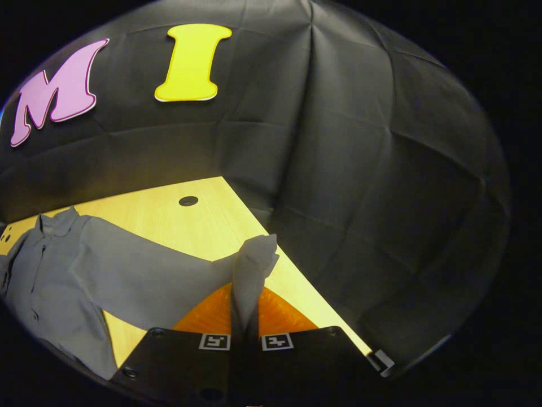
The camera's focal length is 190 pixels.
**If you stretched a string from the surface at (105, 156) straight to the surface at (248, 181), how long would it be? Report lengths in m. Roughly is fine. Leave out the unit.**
0.44

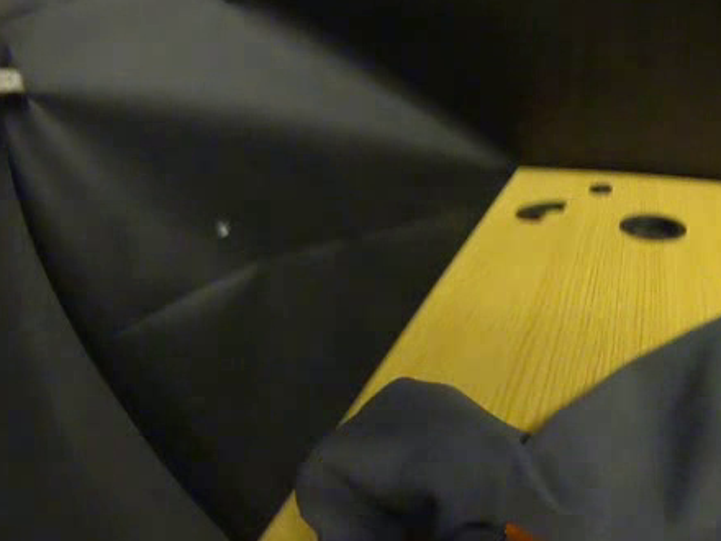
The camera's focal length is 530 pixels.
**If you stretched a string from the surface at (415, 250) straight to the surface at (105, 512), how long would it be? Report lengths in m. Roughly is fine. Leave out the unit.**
0.44

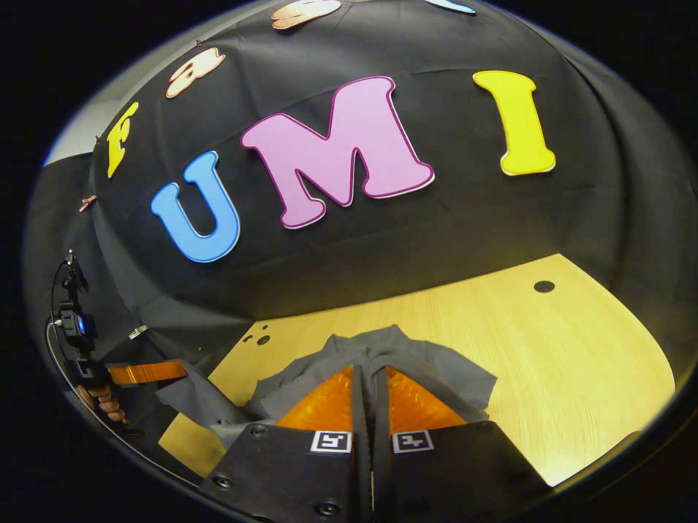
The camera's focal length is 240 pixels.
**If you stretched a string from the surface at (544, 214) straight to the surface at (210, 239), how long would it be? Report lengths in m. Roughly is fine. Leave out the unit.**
0.90

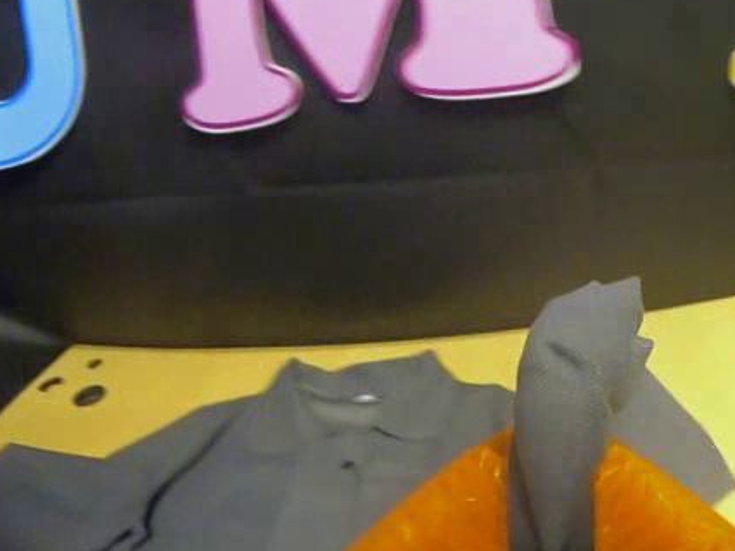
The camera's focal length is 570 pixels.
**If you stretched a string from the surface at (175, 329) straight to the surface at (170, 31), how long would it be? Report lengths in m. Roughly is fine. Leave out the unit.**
0.35

